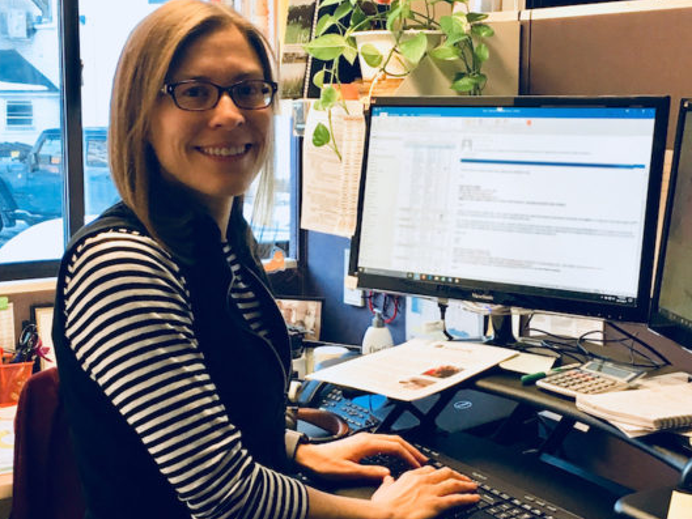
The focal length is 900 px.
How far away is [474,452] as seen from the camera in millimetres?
1332

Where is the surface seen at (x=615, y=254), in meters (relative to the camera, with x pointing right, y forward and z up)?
(0.41, 1.36, 0.01)

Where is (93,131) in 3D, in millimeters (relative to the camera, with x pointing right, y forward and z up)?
(-745, 2660, 378)

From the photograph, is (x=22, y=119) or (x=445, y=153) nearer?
(x=445, y=153)

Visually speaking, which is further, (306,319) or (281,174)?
(281,174)

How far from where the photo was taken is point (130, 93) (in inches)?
43.3

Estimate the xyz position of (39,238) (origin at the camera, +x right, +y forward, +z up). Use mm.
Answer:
(-922, 2711, 63)

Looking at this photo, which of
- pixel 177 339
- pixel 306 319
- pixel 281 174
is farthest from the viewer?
pixel 281 174

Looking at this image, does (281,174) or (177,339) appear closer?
(177,339)

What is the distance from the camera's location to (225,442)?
101 centimetres

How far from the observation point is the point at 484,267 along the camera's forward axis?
1.48 meters

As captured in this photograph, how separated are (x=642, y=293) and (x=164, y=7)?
0.79 m

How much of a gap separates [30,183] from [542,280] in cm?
183

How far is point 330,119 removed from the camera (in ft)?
5.96

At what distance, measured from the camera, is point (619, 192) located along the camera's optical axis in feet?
4.45

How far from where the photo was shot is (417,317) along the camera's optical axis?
2154mm

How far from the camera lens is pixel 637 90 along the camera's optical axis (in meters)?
1.56

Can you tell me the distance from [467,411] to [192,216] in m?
0.68

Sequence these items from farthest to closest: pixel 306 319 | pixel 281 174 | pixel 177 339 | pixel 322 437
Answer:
pixel 281 174, pixel 306 319, pixel 322 437, pixel 177 339

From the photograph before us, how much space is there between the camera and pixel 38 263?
8.23 feet

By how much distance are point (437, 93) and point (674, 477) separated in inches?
32.5

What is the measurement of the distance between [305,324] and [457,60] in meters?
0.90

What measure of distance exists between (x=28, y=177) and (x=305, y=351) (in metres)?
1.15
